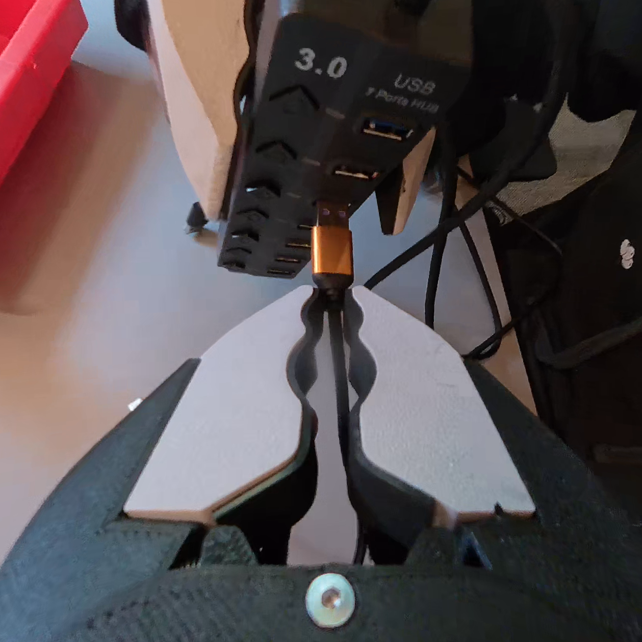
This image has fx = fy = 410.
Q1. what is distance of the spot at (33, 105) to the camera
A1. It's 25.5 centimetres away.

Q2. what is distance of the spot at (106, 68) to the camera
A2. It's 30.7 centimetres away.

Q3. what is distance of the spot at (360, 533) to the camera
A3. It's 23.9 centimetres away.

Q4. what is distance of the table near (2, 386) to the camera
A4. It's 23.8 centimetres away.

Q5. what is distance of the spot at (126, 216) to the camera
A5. It's 27.8 centimetres away.

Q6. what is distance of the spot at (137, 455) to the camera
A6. It's 7.3 centimetres away.

